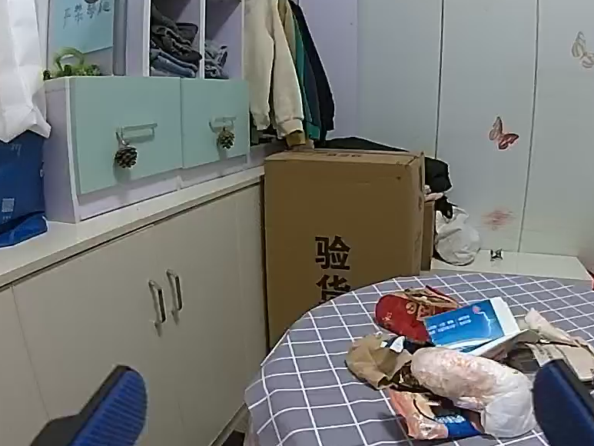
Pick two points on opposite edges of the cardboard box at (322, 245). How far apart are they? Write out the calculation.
Actual span ≈ 47.2 cm
Endpoints: (266, 247), (422, 242)
Apparent span = √((422 − 266)² + (247 − 242)²) = 156 px
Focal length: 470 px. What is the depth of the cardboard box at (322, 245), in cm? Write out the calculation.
Distance = focal length × actual span / apparent span = 470 × 47.2 / 156 = 142.2 cm
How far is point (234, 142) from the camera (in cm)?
140.9
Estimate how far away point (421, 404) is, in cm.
40.0
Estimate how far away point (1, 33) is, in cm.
64.1
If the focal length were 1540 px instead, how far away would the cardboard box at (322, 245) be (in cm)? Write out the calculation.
Distance = focal length × actual span / apparent span = 1540 × 47.2 / 156 = 465.9 cm
